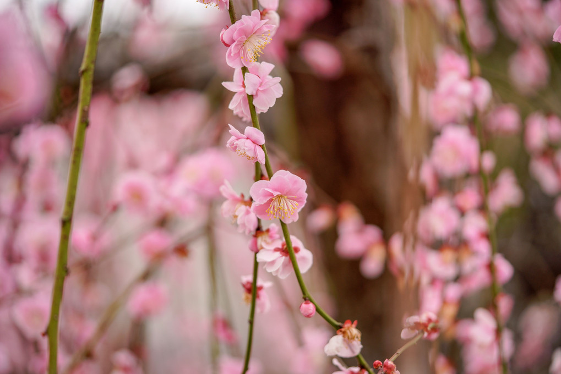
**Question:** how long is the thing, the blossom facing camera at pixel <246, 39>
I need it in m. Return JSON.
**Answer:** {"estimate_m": 0.025}

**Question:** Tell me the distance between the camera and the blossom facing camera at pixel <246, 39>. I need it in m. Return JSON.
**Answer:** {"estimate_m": 0.196}

